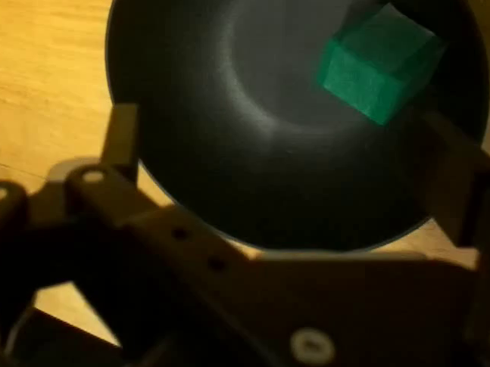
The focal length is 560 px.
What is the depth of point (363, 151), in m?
0.28
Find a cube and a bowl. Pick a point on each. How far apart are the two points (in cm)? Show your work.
Cube: at (380, 64), depth ~ 22.2 cm
Bowl: at (178, 27), depth ~ 30.1 cm
Offset in the image plane ~ 8.4 cm
Depth offset = 30.1 - 22.2 = 7.9 cm
Straight-line distance = sqrt(offset in the image plane**2 + depth offset**2) = sqrt(8.4**2 + 7.9**2) = 11.5 cm
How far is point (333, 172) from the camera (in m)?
0.29
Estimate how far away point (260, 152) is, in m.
0.31
